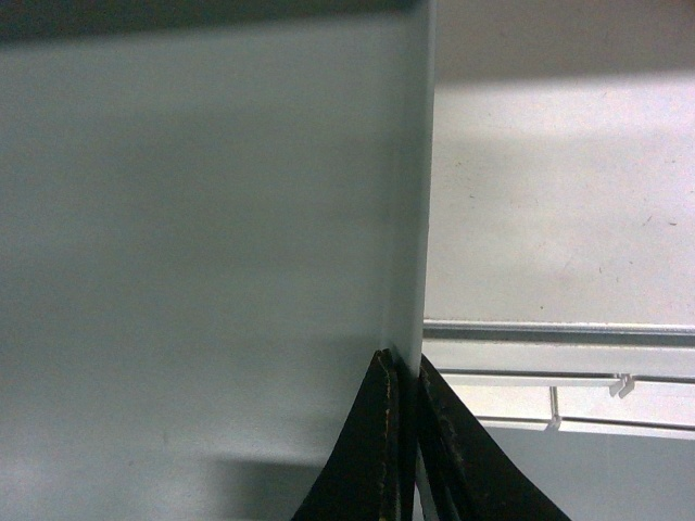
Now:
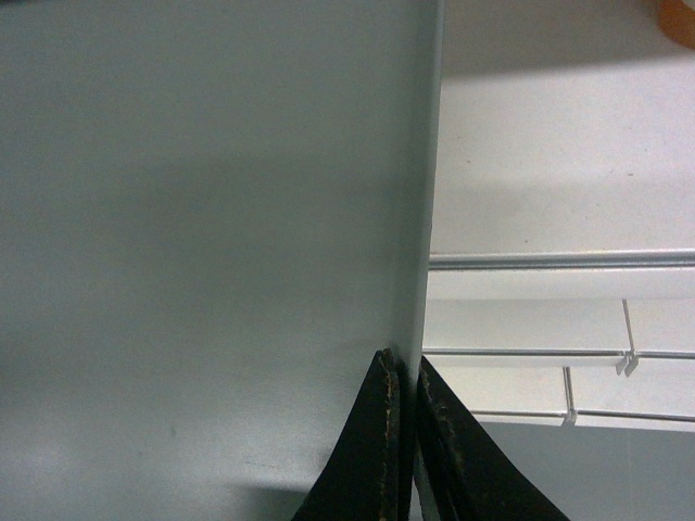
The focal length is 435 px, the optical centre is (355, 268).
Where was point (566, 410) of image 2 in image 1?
[550, 417]
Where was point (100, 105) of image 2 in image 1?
out of view
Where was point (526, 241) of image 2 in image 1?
[541, 307]
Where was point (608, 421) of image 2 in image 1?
[595, 432]
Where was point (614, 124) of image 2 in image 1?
[652, 155]
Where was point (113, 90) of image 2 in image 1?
out of view
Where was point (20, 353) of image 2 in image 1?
out of view
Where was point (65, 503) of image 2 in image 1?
out of view
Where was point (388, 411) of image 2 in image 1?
on the gripper
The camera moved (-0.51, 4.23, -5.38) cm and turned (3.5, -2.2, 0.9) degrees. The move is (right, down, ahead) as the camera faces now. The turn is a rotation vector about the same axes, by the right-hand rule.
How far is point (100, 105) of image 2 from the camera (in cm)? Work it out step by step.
Match in image 1: out of view, so can't triangulate
Depth ≈ 14.5 cm
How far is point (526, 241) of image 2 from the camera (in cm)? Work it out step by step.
Match in image 1: (541, 307)
Lens distortion: small
Without the rotation = (541, 307) rotated by (-3.5, 2.2, -0.9) degrees = (563, 332)
Parallax in y = 332 - 241 = 91 px
Pixels from centre = 332 - 268 = 64 px
Depth = (focal length × move down - pixels from centre × move ahead) / parallax = (435 × 4.23 - 64 × (-5.38)) / 91 = (1840.05 - (-344.32)) / 91 = 2184.37 / 91 = 24.0 cm
